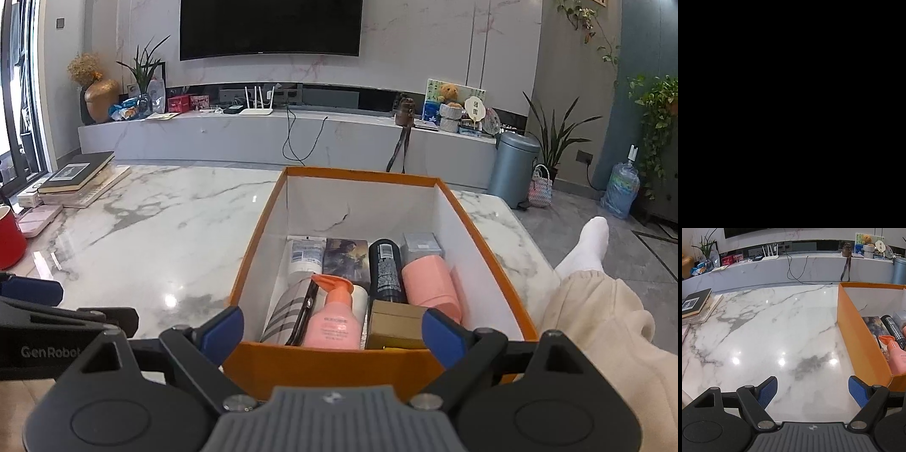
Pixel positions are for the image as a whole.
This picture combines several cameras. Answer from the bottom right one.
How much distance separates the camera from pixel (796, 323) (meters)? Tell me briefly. The depth is 0.45 meters.
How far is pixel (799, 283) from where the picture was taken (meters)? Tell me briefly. 1.76 meters or so.
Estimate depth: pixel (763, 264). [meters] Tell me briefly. It's 1.68 meters away.
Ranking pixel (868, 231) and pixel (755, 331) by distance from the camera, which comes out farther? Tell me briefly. Probably pixel (868, 231).
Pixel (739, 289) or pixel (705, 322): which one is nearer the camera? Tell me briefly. That's pixel (705, 322).
